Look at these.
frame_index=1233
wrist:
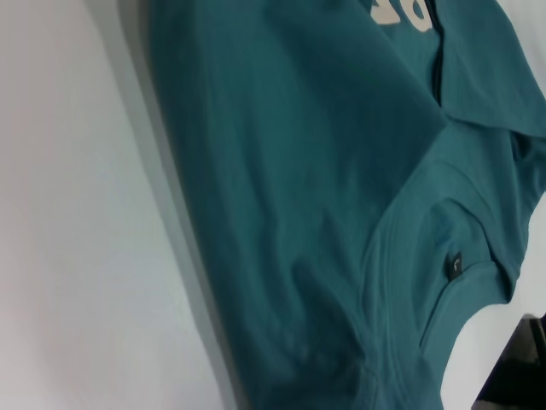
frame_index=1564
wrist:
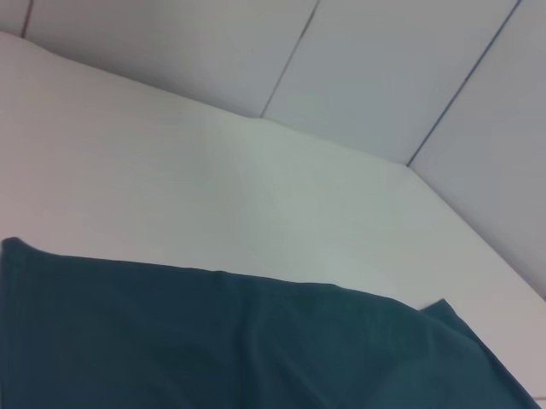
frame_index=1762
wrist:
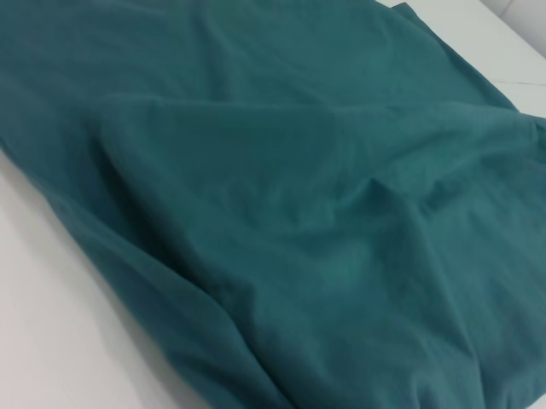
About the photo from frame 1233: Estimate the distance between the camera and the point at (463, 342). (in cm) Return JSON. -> {"estimate_cm": 32.1}
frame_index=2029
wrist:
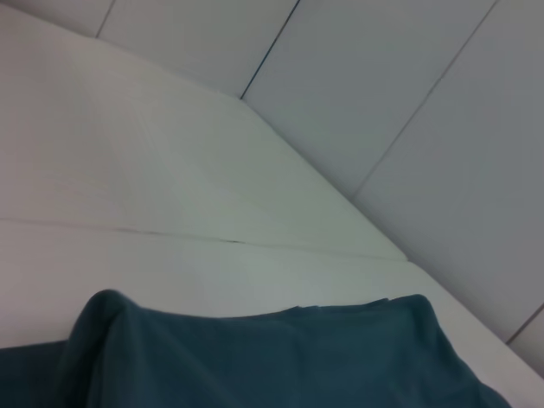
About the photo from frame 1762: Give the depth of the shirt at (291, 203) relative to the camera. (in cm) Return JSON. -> {"estimate_cm": 31.1}
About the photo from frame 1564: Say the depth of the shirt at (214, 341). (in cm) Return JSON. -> {"estimate_cm": 40.5}
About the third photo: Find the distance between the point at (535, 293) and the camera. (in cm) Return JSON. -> {"estimate_cm": 35.6}
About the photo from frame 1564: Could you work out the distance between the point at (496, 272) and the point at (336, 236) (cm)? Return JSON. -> {"estimate_cm": 34.7}
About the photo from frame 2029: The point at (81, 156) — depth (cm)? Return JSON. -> {"estimate_cm": 56.0}
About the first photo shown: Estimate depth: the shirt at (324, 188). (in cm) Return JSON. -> {"estimate_cm": 22.4}
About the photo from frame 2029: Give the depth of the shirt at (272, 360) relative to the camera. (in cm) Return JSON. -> {"estimate_cm": 43.7}
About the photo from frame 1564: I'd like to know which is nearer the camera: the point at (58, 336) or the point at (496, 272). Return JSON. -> {"estimate": "point at (58, 336)"}
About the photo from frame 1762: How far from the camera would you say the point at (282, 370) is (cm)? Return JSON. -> {"estimate_cm": 22.8}
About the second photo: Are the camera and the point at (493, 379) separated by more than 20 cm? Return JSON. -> {"estimate": true}
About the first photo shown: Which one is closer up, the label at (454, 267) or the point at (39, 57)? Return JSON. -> {"estimate": "point at (39, 57)"}
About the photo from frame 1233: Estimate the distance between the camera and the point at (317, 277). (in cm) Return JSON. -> {"estimate_cm": 21.1}
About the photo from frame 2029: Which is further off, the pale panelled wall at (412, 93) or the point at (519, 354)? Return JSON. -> {"estimate": "pale panelled wall at (412, 93)"}
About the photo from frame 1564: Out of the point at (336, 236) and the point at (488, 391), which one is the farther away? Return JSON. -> {"estimate": "point at (336, 236)"}
